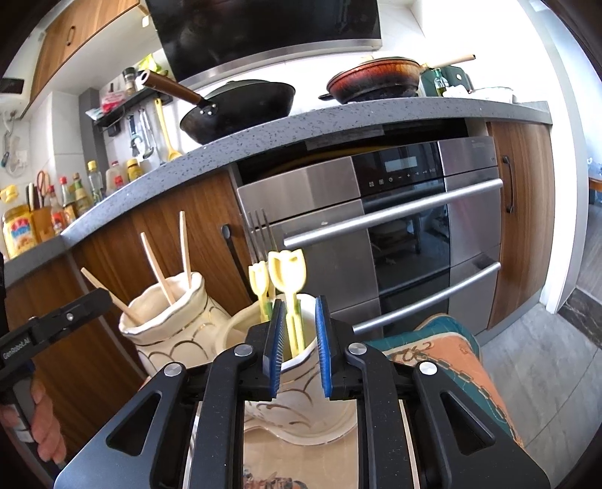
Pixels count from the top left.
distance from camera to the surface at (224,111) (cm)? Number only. 47.2
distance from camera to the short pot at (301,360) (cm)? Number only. 11.4
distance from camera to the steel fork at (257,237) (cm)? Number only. 39.3
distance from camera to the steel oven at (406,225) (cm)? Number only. 41.2
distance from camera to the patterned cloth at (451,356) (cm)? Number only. 18.4
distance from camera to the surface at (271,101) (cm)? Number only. 51.7
